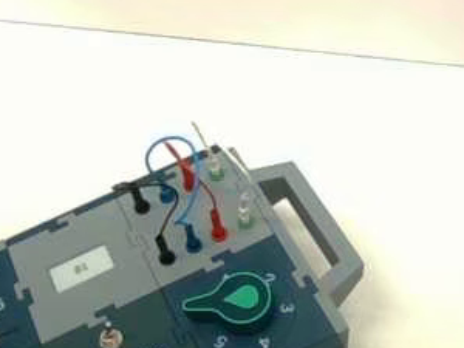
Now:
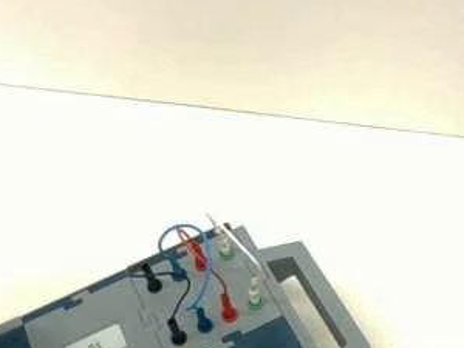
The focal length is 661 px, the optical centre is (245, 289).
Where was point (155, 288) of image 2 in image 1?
[143, 209]
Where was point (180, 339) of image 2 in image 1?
[168, 258]
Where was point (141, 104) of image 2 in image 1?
[128, 37]
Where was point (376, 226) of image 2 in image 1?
[369, 155]
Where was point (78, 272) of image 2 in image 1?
[64, 204]
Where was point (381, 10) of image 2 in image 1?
out of view
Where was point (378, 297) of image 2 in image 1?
[371, 224]
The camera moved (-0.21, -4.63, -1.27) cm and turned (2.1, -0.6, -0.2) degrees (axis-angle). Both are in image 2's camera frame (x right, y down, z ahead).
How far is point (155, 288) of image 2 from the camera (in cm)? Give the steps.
Same point in image 1: (143, 209)
Lens distortion: small
With the camera's turn undone = (143, 209) rotated by (-2.1, 0.6, 0.2) degrees = (151, 233)
Shift in y = 233 - 288 = -55 px
Pixels from centre = 233 - 289 = -56 px
Depth = (focal length · move down - pixels from centre · move ahead) / shift = (661 · (-4.63) - (-56) · (-1.27)) / (-55) = (-3060.43 - 71.12) / (-55) = -3131.55 / (-55) = 56.9 cm
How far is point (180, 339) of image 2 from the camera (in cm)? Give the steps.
Same point in image 1: (168, 258)
Lens distortion: small
With the camera's turn undone = (168, 258) rotated by (-2.1, 0.6, 0.2) degrees = (175, 282)
Shift in y = 282 - 339 = -57 px
Pixels from centre = 282 - 289 = -7 px
Depth = (focal length · move down - pixels from centre · move ahead) / shift = (661 · (-4.63) - (-7) · (-1.27)) / (-57) = (-3060.43 - 8.89) / (-57) = -3069.32 / (-57) = 53.8 cm
